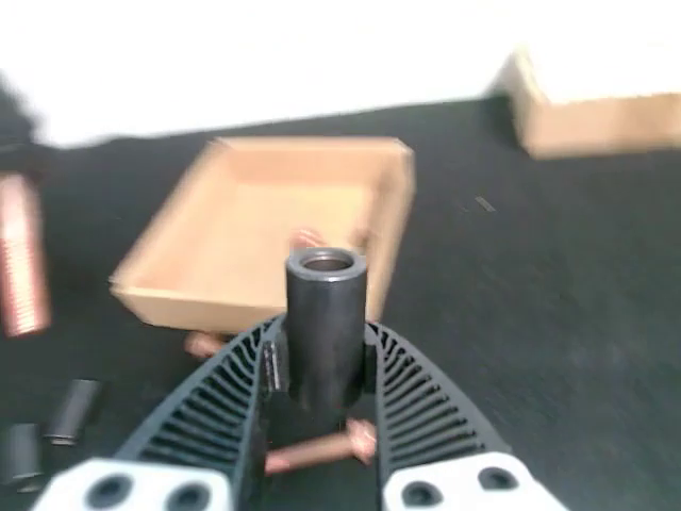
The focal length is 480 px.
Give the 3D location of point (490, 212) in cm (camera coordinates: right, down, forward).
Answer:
(11.1, -2.6, 34.7)

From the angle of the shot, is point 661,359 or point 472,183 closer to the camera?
point 661,359

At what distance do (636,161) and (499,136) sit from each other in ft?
0.33

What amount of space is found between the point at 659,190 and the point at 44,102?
0.55 metres

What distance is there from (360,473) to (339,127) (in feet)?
1.02

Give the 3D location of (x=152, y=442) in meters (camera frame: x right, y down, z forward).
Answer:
(-0.032, 0.034, 0.085)

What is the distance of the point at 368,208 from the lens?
363 mm

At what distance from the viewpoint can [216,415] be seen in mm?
94

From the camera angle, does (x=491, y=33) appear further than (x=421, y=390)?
Yes

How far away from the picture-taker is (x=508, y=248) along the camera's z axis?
32.3 cm

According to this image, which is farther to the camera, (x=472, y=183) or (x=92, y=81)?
(x=92, y=81)

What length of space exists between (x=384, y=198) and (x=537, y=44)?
194mm

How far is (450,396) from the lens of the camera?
0.321ft

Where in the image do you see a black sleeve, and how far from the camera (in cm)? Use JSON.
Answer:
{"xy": [325, 309], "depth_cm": 11.4}

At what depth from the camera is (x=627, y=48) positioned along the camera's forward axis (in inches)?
14.91

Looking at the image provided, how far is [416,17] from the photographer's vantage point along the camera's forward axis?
0.41m

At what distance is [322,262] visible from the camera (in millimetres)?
125

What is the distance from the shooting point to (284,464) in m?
0.26
